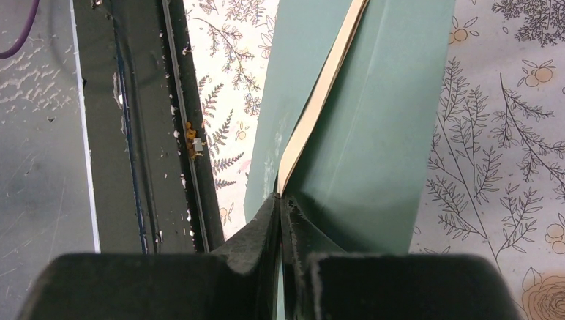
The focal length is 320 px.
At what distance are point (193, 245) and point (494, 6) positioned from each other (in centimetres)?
31.6

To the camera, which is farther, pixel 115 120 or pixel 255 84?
pixel 115 120

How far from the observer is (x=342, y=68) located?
11.4 centimetres

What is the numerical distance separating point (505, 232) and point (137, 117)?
1.137 feet

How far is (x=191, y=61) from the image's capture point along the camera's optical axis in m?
0.326

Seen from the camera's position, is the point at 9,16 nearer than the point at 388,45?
No

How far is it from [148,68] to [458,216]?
12.87 inches

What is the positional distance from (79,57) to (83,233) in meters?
0.210

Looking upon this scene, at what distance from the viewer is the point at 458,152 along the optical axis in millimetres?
229

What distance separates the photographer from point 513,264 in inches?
8.27

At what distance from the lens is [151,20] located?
348 millimetres

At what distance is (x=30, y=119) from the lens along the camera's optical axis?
0.402 metres

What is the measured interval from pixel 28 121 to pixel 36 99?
0.031 m

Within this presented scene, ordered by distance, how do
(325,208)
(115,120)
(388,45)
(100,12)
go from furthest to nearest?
(100,12)
(115,120)
(325,208)
(388,45)

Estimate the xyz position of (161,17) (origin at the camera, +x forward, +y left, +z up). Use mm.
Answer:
(346, 133, 157)

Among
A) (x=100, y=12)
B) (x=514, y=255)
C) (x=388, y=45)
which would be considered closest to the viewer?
(x=388, y=45)

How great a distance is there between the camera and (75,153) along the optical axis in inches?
14.44

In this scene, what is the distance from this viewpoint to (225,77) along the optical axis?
307 mm

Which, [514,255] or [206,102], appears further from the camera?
[206,102]

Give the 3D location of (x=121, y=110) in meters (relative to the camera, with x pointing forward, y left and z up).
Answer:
(0.346, 0.176, 0.054)

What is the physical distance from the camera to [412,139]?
4.08 inches

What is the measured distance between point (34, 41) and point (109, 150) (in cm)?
21.4

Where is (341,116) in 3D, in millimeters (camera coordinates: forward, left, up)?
(116, -22, 16)
